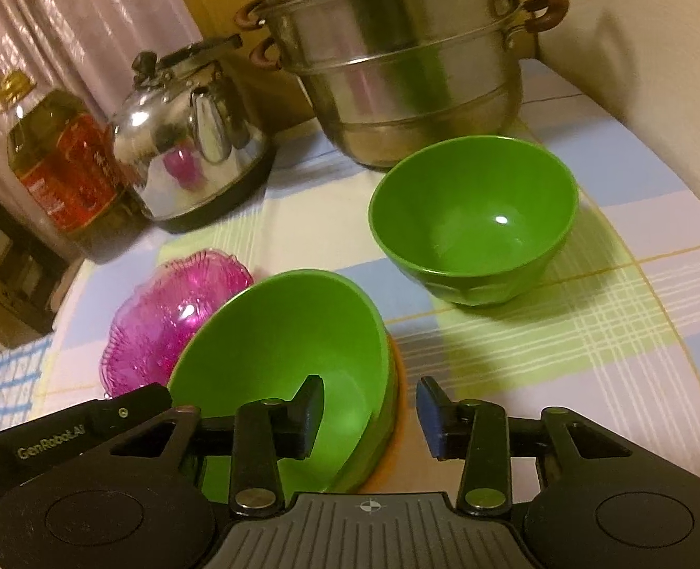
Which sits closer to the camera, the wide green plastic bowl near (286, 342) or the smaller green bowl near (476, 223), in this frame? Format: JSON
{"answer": "wide green plastic bowl"}

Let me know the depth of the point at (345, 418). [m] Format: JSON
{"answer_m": 0.212}

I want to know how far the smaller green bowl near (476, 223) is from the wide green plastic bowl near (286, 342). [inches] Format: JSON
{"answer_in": 7.7}

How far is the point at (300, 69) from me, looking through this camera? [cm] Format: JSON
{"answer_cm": 37.0}

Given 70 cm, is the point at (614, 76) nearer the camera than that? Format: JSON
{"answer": true}

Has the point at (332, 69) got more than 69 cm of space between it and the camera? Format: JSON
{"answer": false}

